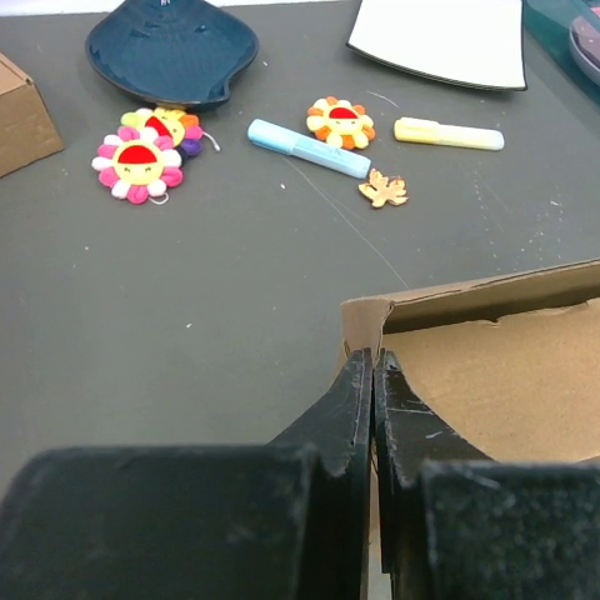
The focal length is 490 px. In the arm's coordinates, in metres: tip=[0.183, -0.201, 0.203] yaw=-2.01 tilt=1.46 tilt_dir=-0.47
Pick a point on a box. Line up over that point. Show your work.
Box: at (10, 131)
Where the gripper would land: (319, 498)
Error right in the image ≈ -0.263 m
Error up in the image ≈ 0.253 m
Image right, in the arm's axes = (cos(yaw), sin(yaw)) = (cos(-2.01), sin(-2.01)) = (-0.425, -0.905)
Image up, in the arm's axes = (-sin(yaw), cos(yaw)) = (0.905, -0.425)
Move = error right · image right + error up · image up = -0.263 · (-0.425, -0.905) + 0.253 · (0.905, -0.425) = (0.341, 0.130) m
Goal = tip + move = (0.183, -0.201) + (0.341, 0.130) = (0.524, -0.071) m
Distance to move = √(0.341² + 0.130²) = 0.365 m
Lined up already (within 0.02 m)? 0.365 ≥ 0.02, so no
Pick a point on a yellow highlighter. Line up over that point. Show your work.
Yellow highlighter: at (410, 130)
Where the gripper would land: (319, 498)
Error right in the image ≈ 0.069 m
Error up in the image ≈ 0.353 m
Image right, in the arm's axes = (cos(yaw), sin(yaw)) = (cos(-2.01), sin(-2.01)) = (-0.425, -0.905)
Image up, in the arm's axes = (-sin(yaw), cos(yaw)) = (0.905, -0.425)
Move = error right · image right + error up · image up = 0.069 · (-0.425, -0.905) + 0.353 · (0.905, -0.425) = (0.290, -0.212) m
Goal = tip + move = (0.183, -0.201) + (0.290, -0.212) = (0.473, -0.413) m
Distance to move = √(0.290² + (-0.212)²) = 0.359 m
Lined up already (within 0.02 m)? 0.359 ≥ 0.02, so no
